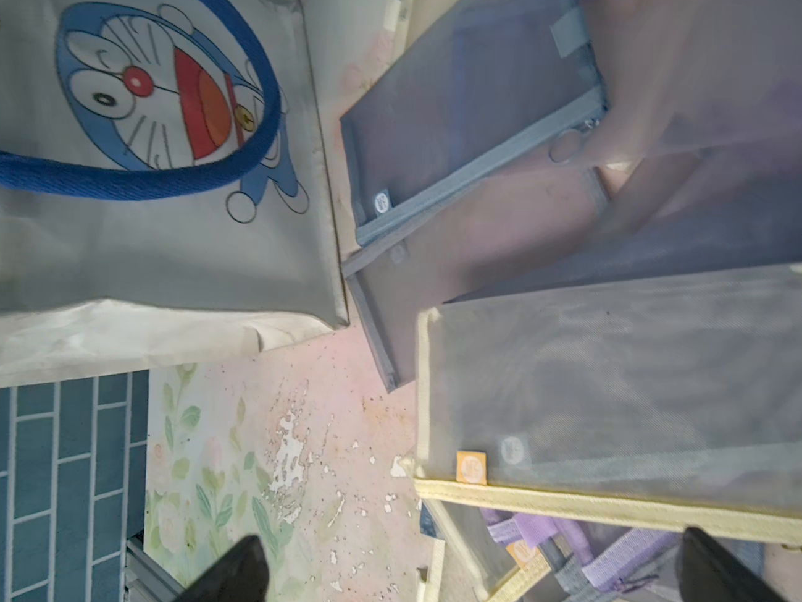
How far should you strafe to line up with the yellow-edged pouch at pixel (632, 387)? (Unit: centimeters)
right by 8.5 centimeters
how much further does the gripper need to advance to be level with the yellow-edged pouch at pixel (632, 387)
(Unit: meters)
roughly 0.111 meters
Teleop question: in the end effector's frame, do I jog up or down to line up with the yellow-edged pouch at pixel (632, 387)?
down
